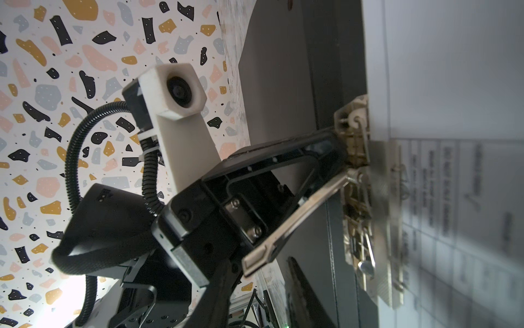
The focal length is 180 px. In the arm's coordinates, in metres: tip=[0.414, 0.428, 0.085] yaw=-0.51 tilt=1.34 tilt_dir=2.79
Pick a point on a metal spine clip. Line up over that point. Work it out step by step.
Metal spine clip: pixel (354, 148)
Where the gripper would land: (345, 242)
Offset right in the image ≈ -0.013 m (measured parallel to the ground, though from here the point appears right of the landing spot)
Offset up in the image ≈ 0.052 m
Image right, in the arm's axes = (cos(yaw), sin(yaw)) = (cos(-0.51), sin(-0.51)) = (0.873, -0.488)
Image up, in the arm's axes = (-sin(yaw), cos(yaw)) = (0.488, 0.873)
Move = offset right · image right + offset up · image up = -0.013 · (0.873, -0.488) + 0.052 · (0.488, 0.873) = (0.014, 0.052) m
Goal = tip + move = (0.414, 0.428) + (0.014, 0.052) = (0.428, 0.480) m
Distance to move = √(0.014² + 0.052²) = 0.054 m
Lined up before moving (within 0.02 m)? 0.054 ≥ 0.02, so no
